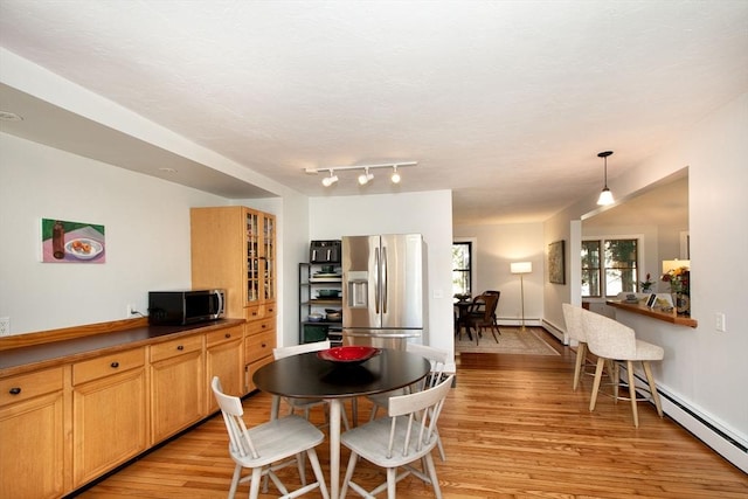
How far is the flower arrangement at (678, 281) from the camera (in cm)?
341.8
